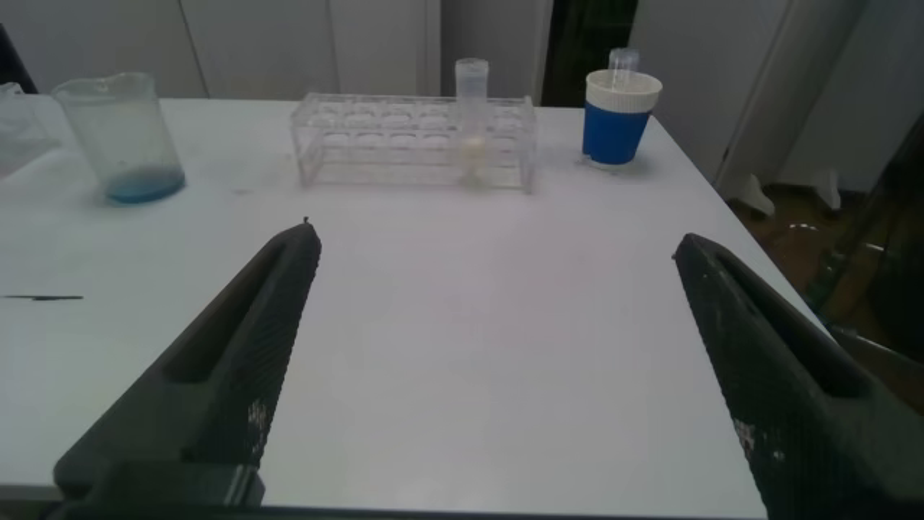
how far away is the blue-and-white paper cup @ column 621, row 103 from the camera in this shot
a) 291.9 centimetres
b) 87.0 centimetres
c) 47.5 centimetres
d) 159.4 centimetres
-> c) 47.5 centimetres
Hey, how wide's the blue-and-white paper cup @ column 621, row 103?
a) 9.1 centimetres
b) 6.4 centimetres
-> b) 6.4 centimetres
